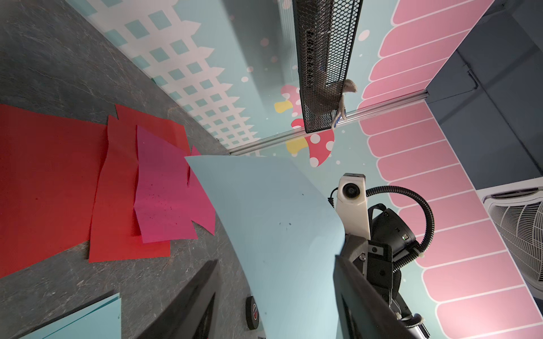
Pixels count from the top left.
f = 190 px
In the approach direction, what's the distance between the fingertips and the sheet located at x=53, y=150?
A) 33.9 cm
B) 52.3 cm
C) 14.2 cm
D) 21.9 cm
C
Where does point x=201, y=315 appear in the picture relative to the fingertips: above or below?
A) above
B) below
B
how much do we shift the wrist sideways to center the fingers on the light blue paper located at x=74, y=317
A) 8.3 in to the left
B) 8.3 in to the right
A
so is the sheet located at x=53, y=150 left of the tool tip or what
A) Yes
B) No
A
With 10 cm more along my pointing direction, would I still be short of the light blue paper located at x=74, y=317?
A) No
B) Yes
A
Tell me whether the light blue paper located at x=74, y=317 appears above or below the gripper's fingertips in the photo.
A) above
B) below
B
